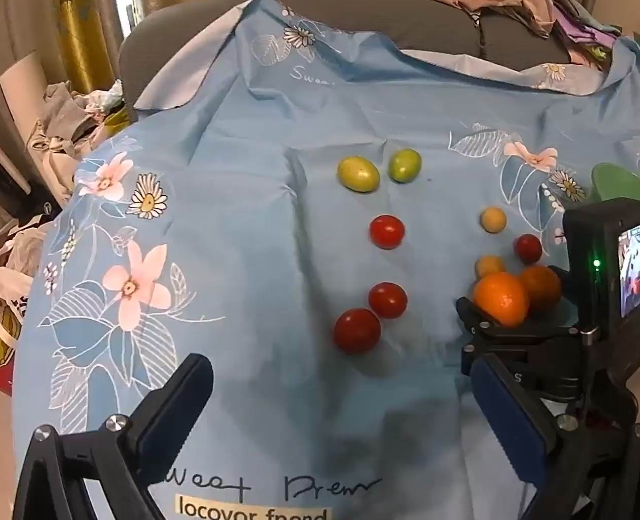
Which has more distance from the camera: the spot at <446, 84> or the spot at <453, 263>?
The spot at <446, 84>

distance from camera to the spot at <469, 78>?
0.516 metres

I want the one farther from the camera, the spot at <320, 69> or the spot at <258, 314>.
The spot at <320, 69>

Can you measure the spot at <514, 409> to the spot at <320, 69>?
0.597 metres

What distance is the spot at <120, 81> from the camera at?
0.485 metres

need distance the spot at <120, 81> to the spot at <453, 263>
0.718 metres

